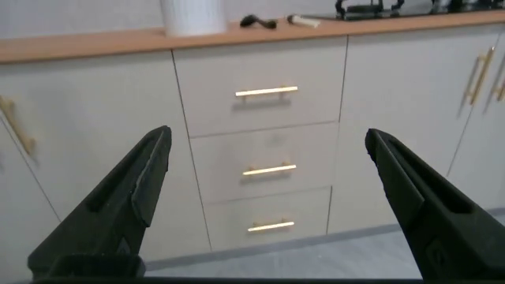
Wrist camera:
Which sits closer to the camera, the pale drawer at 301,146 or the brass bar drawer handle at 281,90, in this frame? the brass bar drawer handle
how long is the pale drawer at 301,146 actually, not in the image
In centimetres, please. 41.0 centimeters
